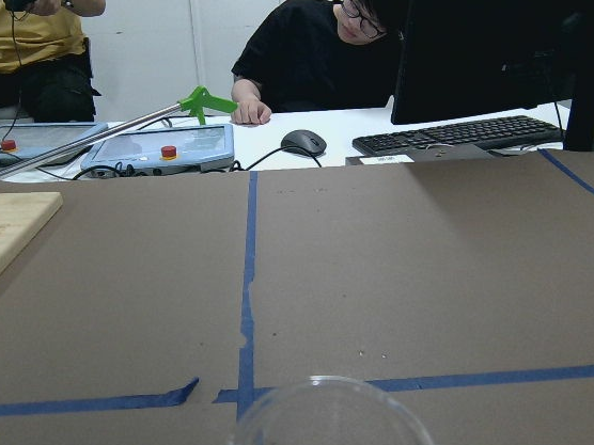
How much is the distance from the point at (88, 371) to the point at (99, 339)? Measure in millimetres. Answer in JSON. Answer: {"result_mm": 34}
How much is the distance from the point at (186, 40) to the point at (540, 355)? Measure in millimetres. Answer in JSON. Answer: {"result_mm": 2327}
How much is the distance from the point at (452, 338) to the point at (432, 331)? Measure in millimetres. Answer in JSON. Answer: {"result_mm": 15}
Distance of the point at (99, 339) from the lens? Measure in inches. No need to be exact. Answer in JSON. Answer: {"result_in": 15}
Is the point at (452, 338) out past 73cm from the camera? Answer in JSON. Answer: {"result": false}
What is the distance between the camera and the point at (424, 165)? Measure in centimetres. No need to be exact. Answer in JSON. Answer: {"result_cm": 68}
